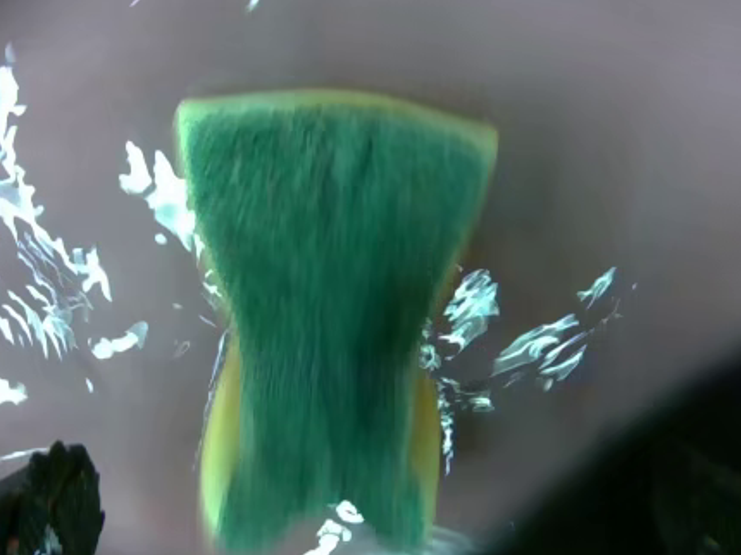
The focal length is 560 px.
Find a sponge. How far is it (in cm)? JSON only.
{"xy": [336, 174], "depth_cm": 8.9}
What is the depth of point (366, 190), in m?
0.090
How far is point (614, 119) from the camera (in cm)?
11.2
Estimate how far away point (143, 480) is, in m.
0.141
